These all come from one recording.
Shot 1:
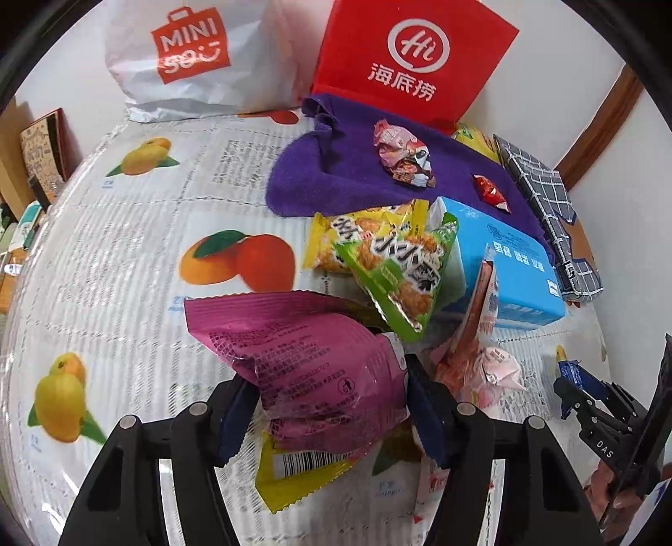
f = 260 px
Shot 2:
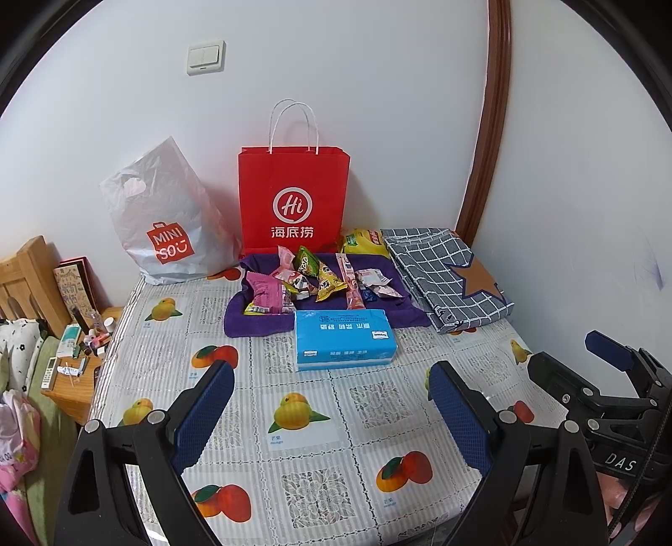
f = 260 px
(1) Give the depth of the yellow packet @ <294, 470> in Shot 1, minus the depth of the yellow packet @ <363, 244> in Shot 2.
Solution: -564 millimeters
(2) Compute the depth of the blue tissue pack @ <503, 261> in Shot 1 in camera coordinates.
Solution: 160 millimeters
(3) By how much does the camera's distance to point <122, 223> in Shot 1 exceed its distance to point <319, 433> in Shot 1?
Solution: 71 millimeters
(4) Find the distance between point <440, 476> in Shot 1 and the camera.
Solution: 111 millimeters
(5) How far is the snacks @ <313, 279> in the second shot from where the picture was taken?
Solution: 566 millimeters
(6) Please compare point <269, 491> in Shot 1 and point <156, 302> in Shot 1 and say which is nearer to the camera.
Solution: Point <269, 491> in Shot 1
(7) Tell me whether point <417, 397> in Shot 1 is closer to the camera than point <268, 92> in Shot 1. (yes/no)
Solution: Yes
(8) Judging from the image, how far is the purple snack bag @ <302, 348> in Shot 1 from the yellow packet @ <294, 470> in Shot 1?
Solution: 54 millimeters
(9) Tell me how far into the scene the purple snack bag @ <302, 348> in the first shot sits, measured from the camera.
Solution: 86 millimeters
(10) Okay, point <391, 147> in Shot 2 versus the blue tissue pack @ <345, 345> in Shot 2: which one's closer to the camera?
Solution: The blue tissue pack @ <345, 345> in Shot 2
